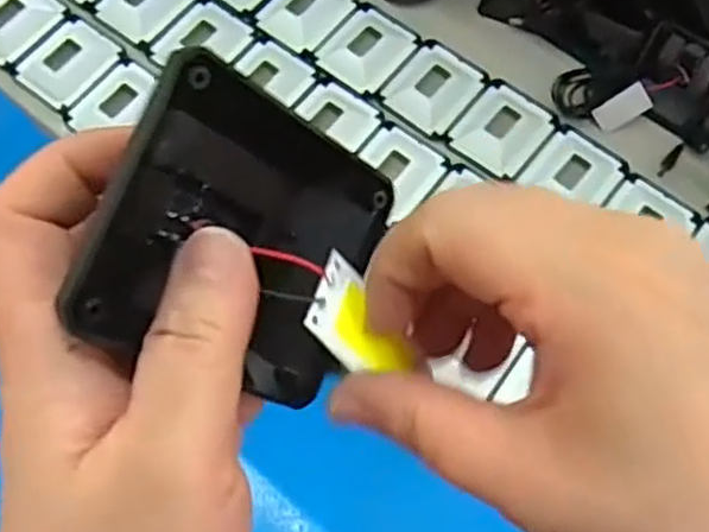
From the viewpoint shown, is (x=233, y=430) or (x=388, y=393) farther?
(x=388, y=393)

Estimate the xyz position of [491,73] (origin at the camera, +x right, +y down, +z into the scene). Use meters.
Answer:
(0.118, -0.167, 0.722)

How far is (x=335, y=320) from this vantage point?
0.208 metres

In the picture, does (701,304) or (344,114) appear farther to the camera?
(344,114)

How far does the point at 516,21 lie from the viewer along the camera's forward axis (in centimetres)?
72.7

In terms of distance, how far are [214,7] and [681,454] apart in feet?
2.167

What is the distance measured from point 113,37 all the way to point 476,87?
319 millimetres

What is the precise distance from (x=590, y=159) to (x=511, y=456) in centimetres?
53.1

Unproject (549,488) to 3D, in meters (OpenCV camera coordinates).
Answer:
(0.042, 0.048, 0.181)

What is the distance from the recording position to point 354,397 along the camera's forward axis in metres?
0.205

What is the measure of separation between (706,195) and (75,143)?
1.928 feet

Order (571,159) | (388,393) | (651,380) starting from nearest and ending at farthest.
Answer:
(651,380)
(388,393)
(571,159)

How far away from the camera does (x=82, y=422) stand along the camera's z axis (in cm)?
16.9

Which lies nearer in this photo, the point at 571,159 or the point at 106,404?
the point at 106,404

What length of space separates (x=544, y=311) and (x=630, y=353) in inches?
0.72

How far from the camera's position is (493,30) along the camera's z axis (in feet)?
2.397

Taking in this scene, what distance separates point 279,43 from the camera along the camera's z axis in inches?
28.50

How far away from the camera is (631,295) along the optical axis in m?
0.166

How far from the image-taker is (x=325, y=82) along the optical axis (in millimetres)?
716

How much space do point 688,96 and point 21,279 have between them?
625mm

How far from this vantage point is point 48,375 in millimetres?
172

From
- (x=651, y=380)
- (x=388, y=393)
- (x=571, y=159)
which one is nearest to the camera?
(x=651, y=380)

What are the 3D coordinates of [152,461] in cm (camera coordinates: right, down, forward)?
(-3.8, 3.6, 15.9)
